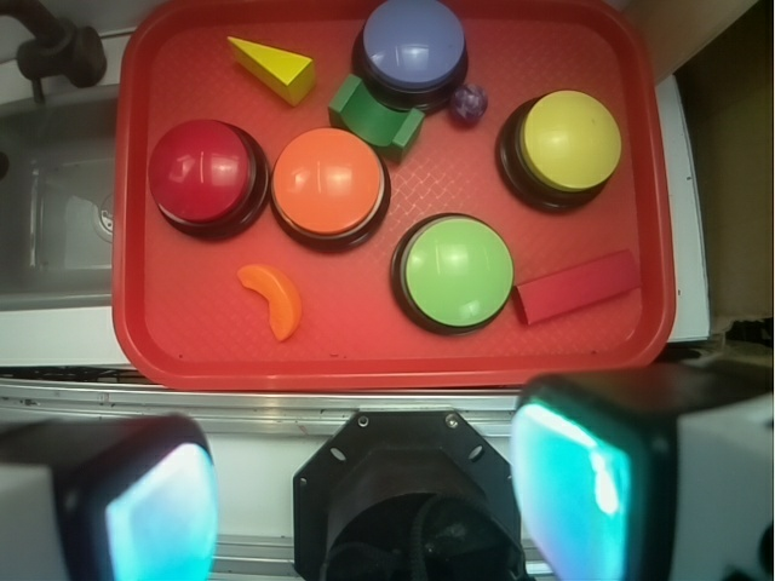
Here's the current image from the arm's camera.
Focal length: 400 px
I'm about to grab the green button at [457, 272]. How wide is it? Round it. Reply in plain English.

Approximately 7 centimeters.

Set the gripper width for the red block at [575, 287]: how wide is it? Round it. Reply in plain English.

The red block at [575, 287]: about 3 centimeters.

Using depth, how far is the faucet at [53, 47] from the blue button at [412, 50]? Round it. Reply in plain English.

Roughly 27 centimeters in a straight line.

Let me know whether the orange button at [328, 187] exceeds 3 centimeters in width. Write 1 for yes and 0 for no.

1

